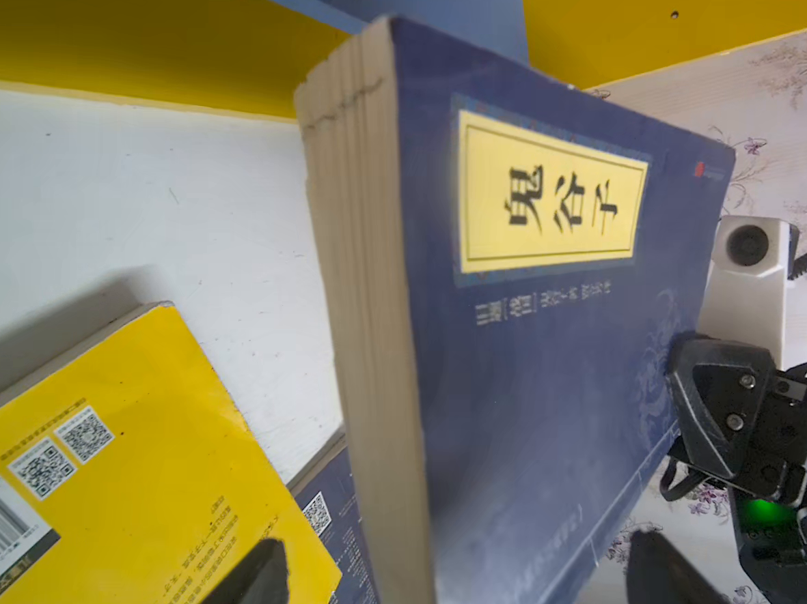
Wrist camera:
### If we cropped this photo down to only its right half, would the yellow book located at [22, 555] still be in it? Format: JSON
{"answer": "no"}

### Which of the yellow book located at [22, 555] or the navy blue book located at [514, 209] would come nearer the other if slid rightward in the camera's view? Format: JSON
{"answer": "the yellow book"}

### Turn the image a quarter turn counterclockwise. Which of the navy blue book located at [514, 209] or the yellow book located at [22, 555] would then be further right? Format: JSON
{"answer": "the yellow book"}

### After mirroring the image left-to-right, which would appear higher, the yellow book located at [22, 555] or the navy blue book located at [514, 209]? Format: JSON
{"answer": "the navy blue book"}

